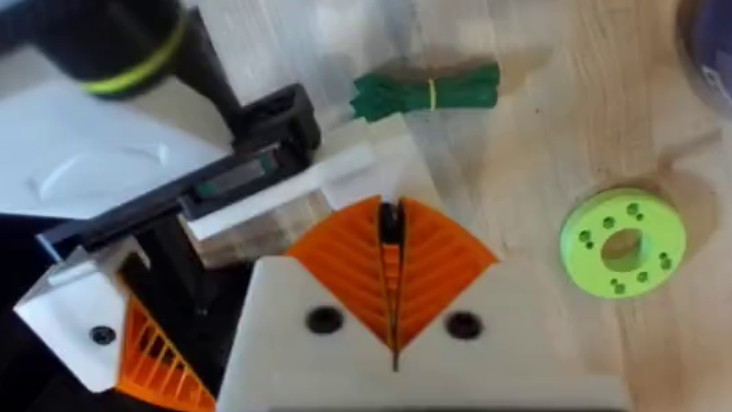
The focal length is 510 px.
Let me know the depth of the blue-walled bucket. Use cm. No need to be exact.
I don't see any blue-walled bucket in this image.
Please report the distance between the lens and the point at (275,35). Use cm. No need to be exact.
34 cm
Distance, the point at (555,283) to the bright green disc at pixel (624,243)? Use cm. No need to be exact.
6 cm
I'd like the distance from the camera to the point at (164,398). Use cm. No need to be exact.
25 cm
